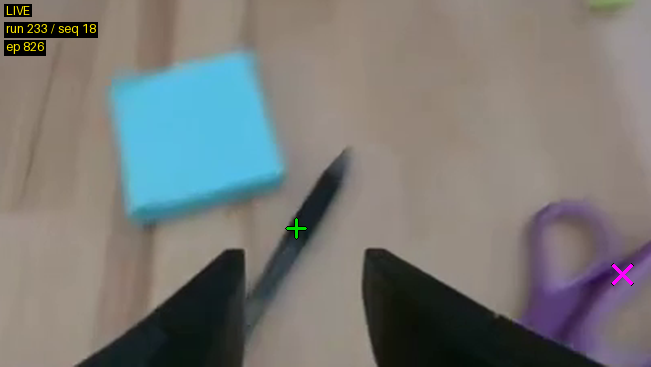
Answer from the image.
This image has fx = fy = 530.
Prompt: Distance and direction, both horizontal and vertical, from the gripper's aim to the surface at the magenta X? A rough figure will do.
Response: 6 inches right / 2 inches down

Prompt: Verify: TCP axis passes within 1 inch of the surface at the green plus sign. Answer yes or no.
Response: no

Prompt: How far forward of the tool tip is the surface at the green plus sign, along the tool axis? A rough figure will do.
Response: 5 inches

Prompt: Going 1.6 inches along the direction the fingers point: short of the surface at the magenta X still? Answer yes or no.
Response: yes

